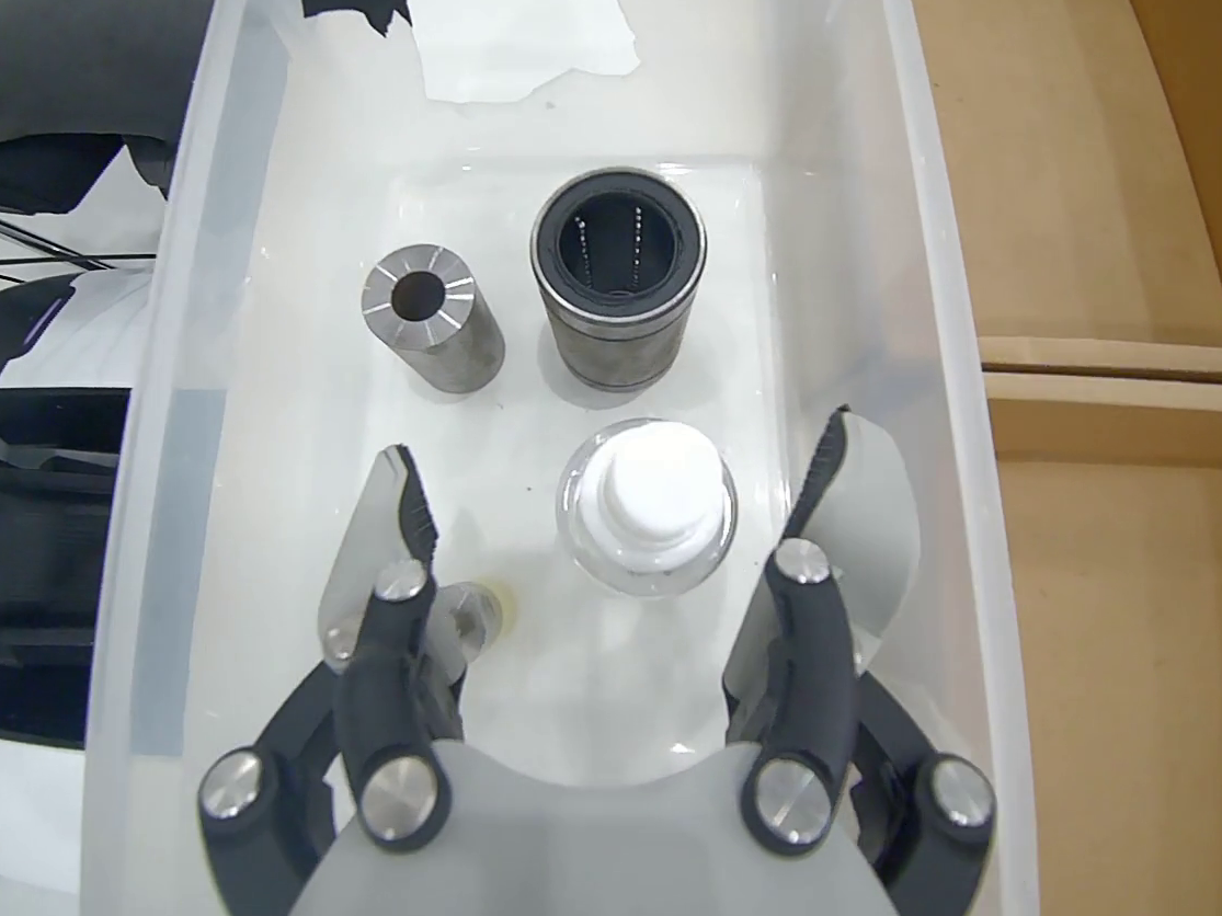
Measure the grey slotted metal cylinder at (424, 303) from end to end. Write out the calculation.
Real size ≈ 5.7 cm
Endpoints: (381, 260), (495, 374)
Size in the image = √((495 - 381)² + (374 - 260)²) = 161 px
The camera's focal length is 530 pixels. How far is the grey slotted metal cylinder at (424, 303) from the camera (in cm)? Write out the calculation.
Distance = focal length × real size / size in the image = 530 × 5.7 / 161 = 18.8 cm
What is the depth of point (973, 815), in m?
0.07
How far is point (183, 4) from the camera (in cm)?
34.5
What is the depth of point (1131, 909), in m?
0.17
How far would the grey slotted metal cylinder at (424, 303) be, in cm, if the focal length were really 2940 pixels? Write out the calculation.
Distance = focal length × real size / size in the image = 2940 × 5.7 / 161 = 104.1 cm
